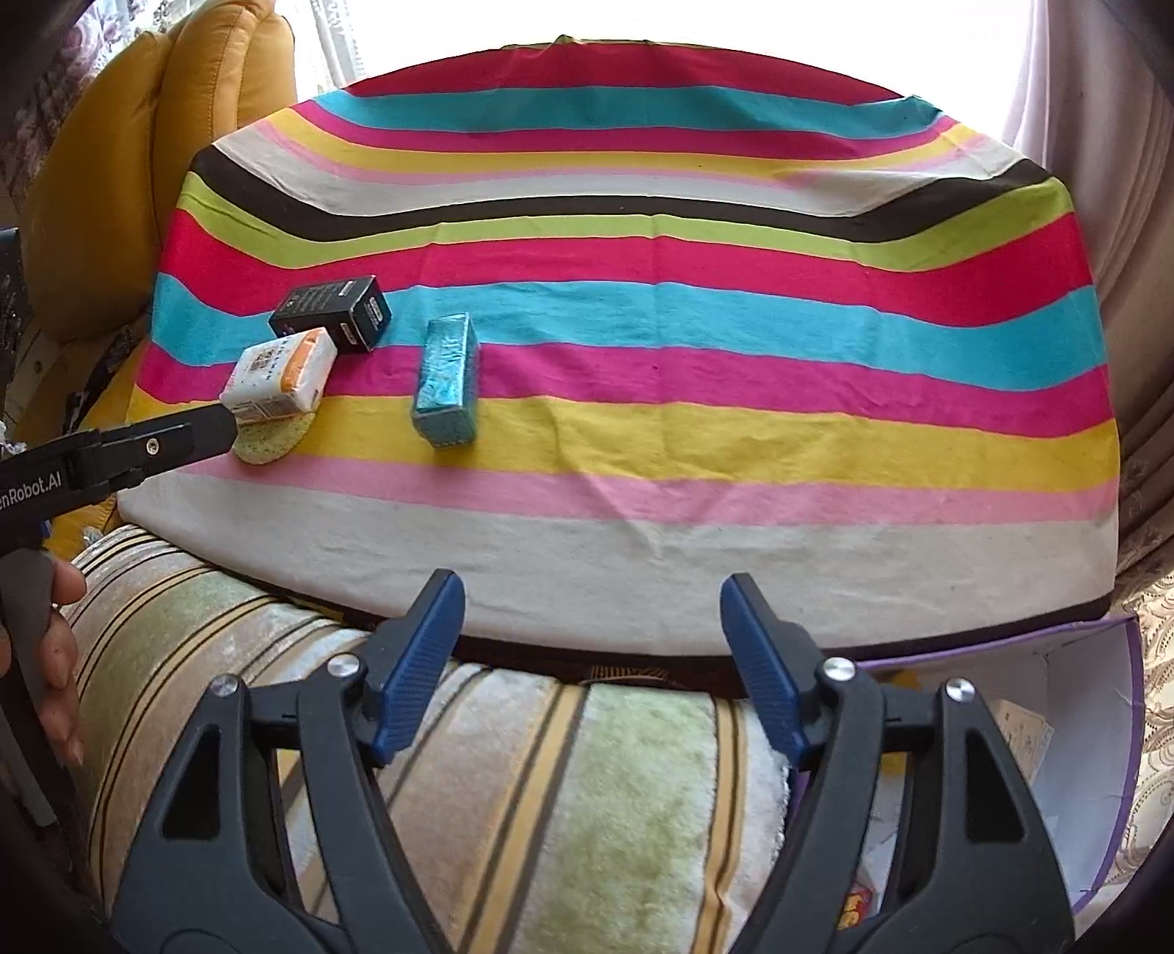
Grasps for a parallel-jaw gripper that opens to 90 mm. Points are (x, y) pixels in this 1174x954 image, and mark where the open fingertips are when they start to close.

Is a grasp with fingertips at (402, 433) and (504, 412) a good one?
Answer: Yes

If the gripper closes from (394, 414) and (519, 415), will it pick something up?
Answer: Yes

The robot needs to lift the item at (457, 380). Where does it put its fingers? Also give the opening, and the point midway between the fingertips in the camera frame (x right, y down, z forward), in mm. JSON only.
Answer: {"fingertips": [[401, 420], [510, 406]], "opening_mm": 61, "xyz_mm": [-74, -23, 230]}

